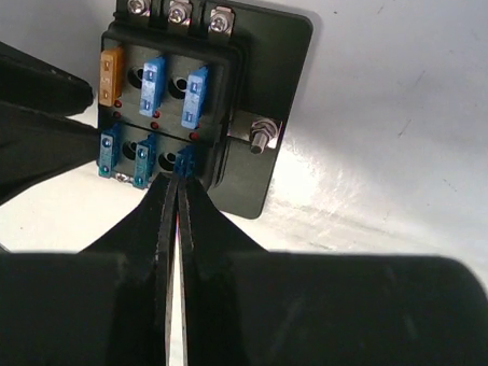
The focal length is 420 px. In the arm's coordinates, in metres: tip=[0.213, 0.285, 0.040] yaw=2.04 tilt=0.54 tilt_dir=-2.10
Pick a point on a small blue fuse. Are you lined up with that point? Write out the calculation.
Small blue fuse: pixel (109, 155)
Going straight down, the gripper lands at: (181, 164)
Offset right in the image ≈ -0.026 m
Offset up in the image ≈ 0.003 m
Image right, in the arm's axes = (cos(yaw), sin(yaw)) = (cos(2.04), sin(2.04)) = (-0.452, 0.892)
Image up, in the arm's axes = (-sin(yaw), cos(yaw)) = (-0.892, -0.452)
Move = offset right · image right + offset up · image up = -0.026 · (-0.452, 0.892) + 0.003 · (-0.892, -0.452) = (0.009, -0.025) m
Target = tip + move = (0.213, 0.285) + (0.009, -0.025) = (0.222, 0.260) m
Length of the move = √(0.009² + (-0.025)²) = 0.027 m
Lined up (within 0.02 m)? 0.027 ≥ 0.02, so no
